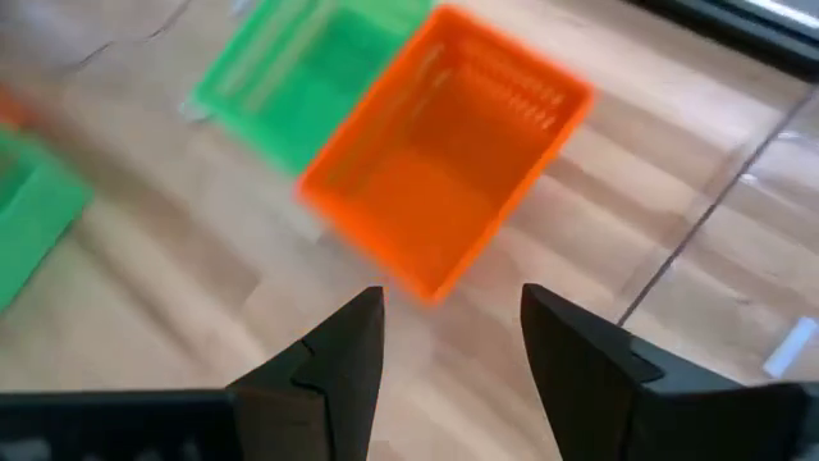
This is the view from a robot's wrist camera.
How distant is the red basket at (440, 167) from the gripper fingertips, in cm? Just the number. 20.9
